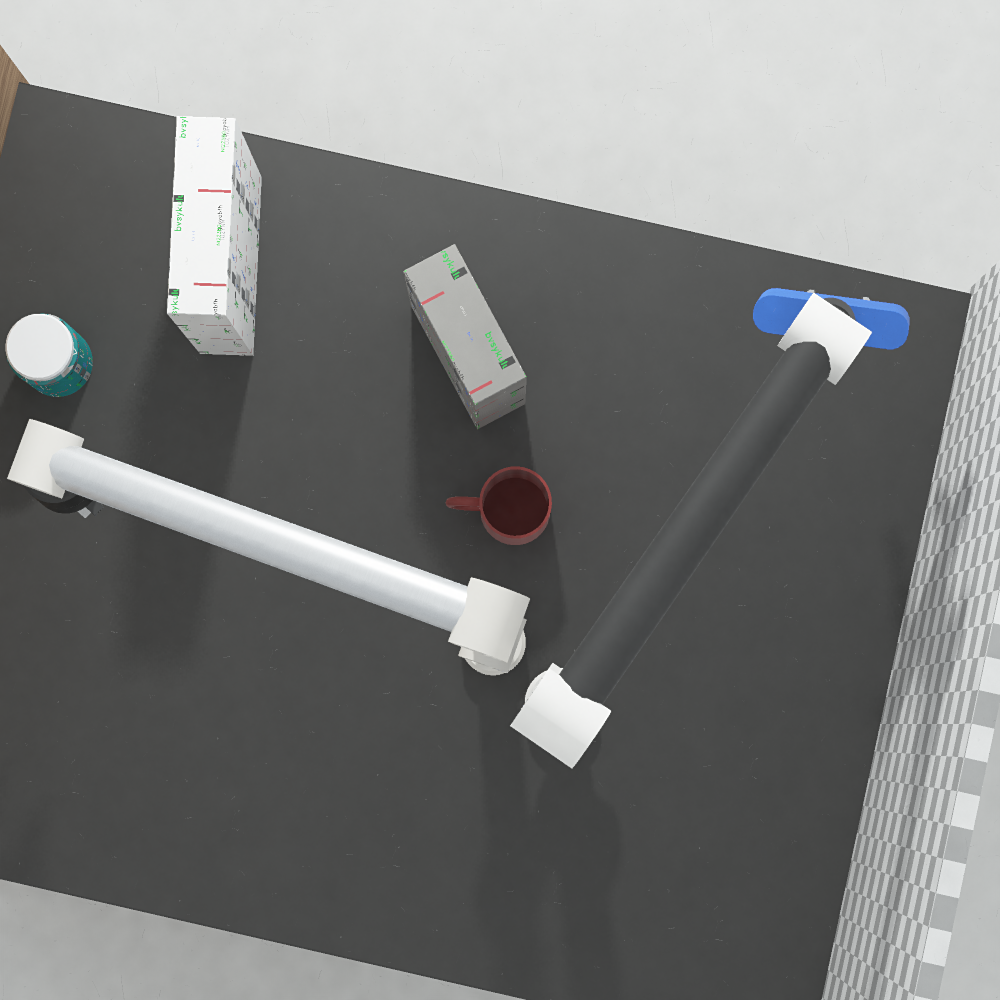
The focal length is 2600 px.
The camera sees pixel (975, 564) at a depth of 8.0 ft.
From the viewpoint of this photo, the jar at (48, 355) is 9.0 ft away.
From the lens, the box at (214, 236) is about 8.5 ft away.
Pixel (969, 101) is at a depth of 11.5 ft.
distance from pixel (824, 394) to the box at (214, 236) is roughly 2.3 ft
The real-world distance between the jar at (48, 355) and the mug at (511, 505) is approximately 1.7 ft.
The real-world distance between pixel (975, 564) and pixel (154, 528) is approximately 3.0 ft.
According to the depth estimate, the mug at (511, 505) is 9.3 ft from the camera.
